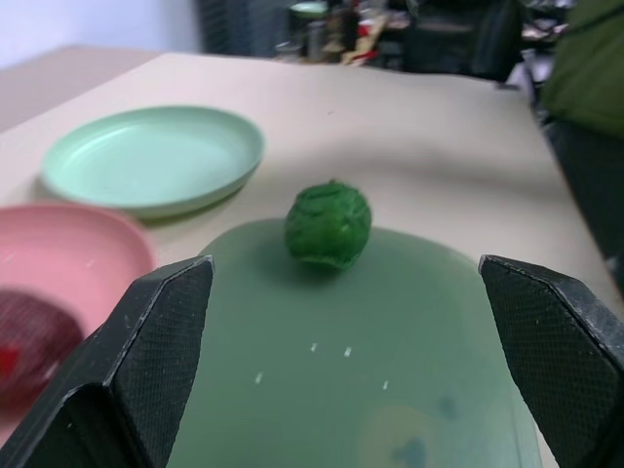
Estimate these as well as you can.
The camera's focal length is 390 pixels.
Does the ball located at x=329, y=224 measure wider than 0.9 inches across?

yes

